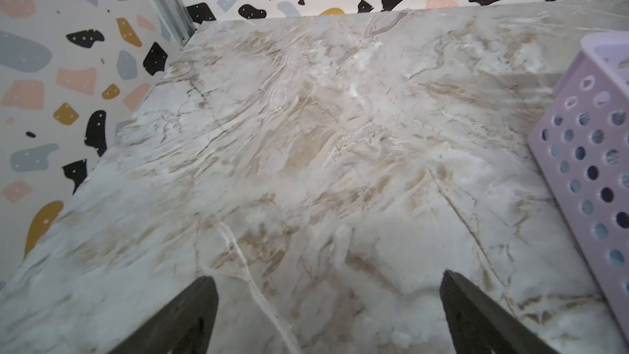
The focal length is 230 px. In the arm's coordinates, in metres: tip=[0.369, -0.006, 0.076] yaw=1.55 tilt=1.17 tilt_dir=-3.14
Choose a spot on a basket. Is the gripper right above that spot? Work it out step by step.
Basket: at (598, 137)
Where the gripper would land: (338, 308)
Gap right in the image ≈ 0.165 m
Gap up in the image ≈ 0.072 m
Image right, in the arm's axes = (cos(yaw), sin(yaw)) = (cos(1.55), sin(1.55)) = (0.021, 1.000)
Image up, in the arm's axes = (-sin(yaw), cos(yaw)) = (-1.000, 0.021)
Move = gap right × image right + gap up × image up = 0.165 × (0.021, 1.000) + 0.072 × (-1.000, 0.021) = (-0.069, 0.167) m
Target = tip + move = (0.369, -0.006) + (-0.069, 0.167) = (0.300, 0.161) m
Length of the move = √((-0.069)² + 0.167²) = 0.181 m
Lined up (within 0.02 m)? 0.181 ≥ 0.02, so no
